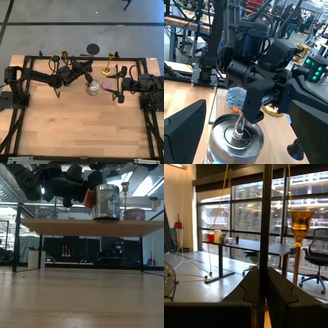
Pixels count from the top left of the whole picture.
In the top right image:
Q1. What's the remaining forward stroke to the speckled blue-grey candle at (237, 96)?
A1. about 23.9 cm

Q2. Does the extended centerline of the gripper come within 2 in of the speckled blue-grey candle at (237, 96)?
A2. no

